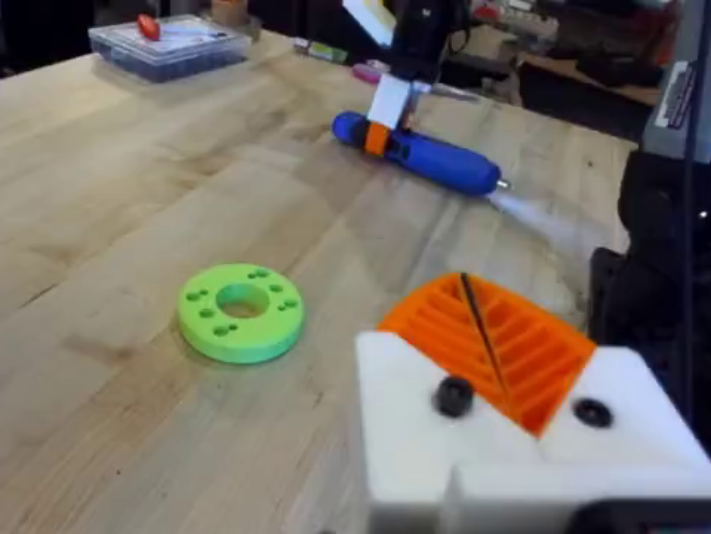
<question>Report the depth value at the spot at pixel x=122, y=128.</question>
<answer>Somewhere near 0.589 metres.</answer>
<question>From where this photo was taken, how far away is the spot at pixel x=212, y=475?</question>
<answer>Roughly 0.293 metres.</answer>
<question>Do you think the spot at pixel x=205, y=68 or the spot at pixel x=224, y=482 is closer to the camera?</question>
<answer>That would be the spot at pixel x=224, y=482.</answer>
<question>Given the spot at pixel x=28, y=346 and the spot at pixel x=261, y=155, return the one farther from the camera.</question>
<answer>The spot at pixel x=261, y=155, by depth.</answer>
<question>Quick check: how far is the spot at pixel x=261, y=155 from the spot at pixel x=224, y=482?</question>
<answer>Roughly 0.395 metres in a straight line.</answer>
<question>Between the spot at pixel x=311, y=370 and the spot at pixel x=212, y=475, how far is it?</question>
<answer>approx 0.099 metres</answer>
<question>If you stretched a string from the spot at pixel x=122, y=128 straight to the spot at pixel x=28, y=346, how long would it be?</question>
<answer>Estimated: 0.330 metres.</answer>
